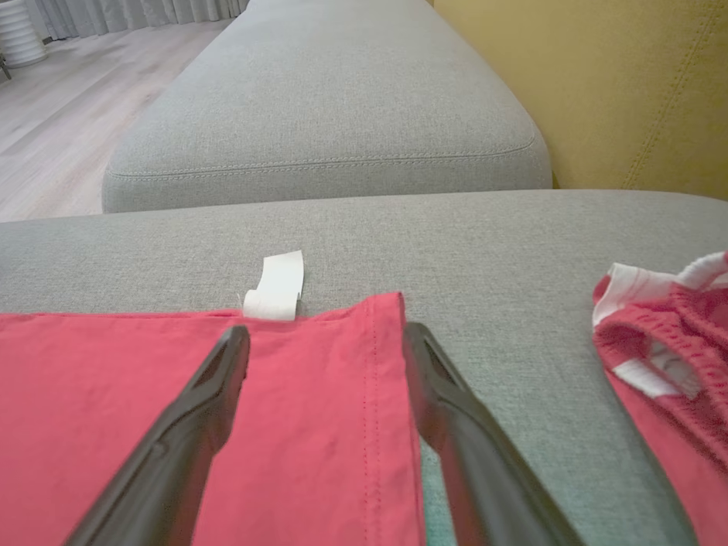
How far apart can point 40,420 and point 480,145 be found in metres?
0.440

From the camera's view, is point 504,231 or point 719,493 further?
point 504,231

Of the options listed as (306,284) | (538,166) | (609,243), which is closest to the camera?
(306,284)

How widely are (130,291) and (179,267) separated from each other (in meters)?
0.031

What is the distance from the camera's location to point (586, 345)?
7.09 inches

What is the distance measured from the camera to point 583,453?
0.142m

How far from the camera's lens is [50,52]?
8.613ft

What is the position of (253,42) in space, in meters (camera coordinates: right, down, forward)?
(-0.198, -0.412, 0.688)

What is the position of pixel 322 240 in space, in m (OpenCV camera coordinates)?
(-0.027, -0.021, 0.246)

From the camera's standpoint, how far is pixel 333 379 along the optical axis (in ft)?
0.521

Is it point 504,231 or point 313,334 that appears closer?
point 313,334

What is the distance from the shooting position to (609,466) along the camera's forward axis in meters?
0.138

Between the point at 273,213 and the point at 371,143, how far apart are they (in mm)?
188

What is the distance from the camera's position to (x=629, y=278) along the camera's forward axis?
17.9 centimetres

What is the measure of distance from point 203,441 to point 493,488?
0.054 m

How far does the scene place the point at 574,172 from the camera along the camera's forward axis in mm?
479

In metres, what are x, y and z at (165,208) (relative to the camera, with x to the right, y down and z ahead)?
(-0.228, -0.075, 0.422)

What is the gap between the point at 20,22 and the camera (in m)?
2.234

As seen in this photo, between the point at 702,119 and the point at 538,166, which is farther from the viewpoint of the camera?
the point at 538,166

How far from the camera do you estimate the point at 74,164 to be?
1.196m

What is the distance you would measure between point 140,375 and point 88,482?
0.047 m

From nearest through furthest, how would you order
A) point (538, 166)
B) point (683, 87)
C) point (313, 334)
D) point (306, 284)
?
point (313, 334), point (306, 284), point (683, 87), point (538, 166)

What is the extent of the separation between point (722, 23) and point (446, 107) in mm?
237
